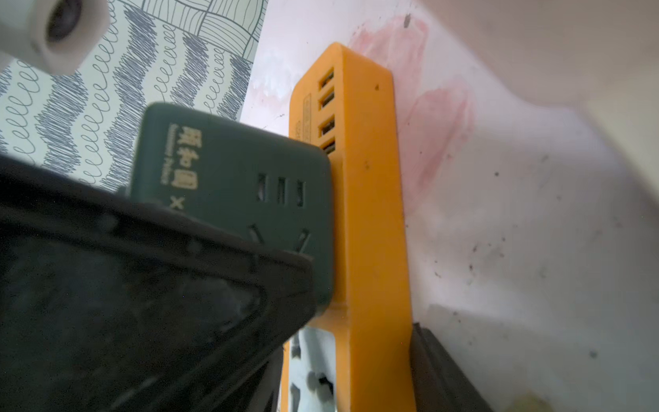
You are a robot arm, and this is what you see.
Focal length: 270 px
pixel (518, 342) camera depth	7.4 centimetres
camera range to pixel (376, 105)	11.4 centimetres
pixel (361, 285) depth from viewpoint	9.3 centimetres
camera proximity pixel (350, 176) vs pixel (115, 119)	Pixel (350, 176)
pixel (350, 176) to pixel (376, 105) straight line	3.6 centimetres
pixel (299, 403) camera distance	10.2 centimetres
